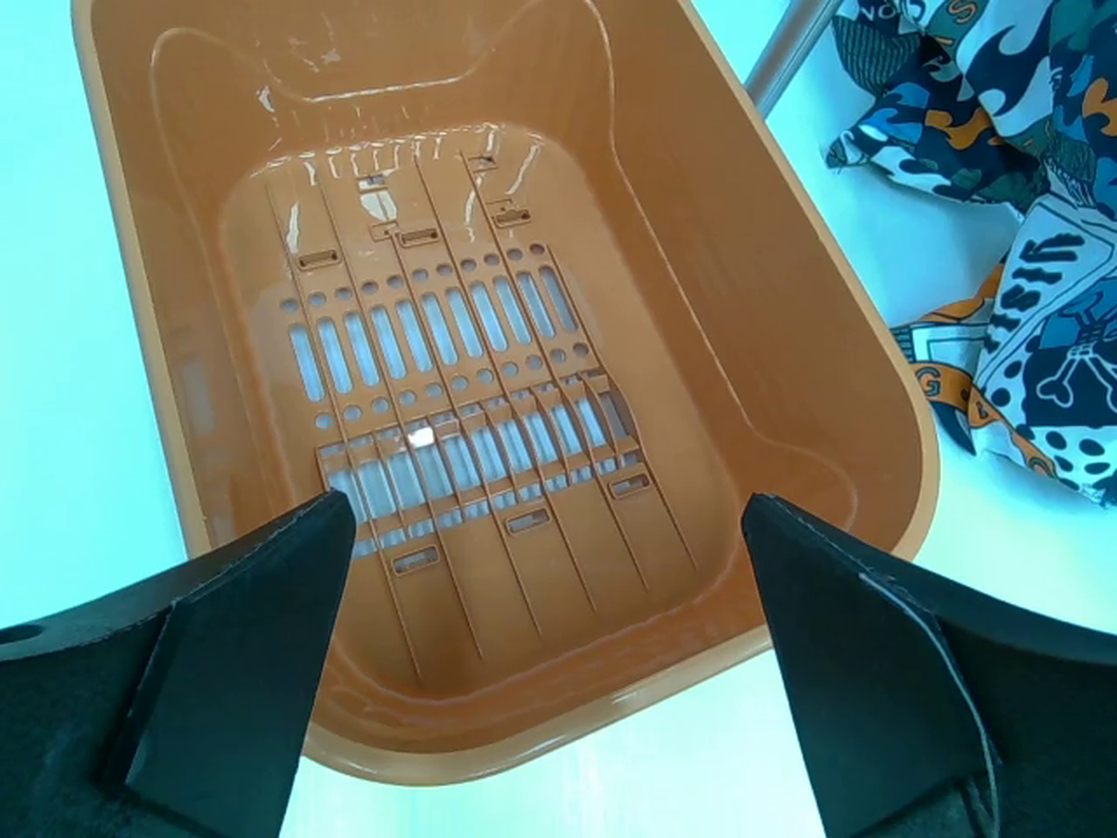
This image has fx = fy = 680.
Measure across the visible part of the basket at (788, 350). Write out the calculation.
True size ≈ 27.4 cm
Edge pixels: (158, 416), (846, 260)
Size in pixels = √((846 − 158)² + (416 − 260)²) = 705 px
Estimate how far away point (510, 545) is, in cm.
36.9
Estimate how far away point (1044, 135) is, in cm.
43.6
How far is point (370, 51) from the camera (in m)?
0.390
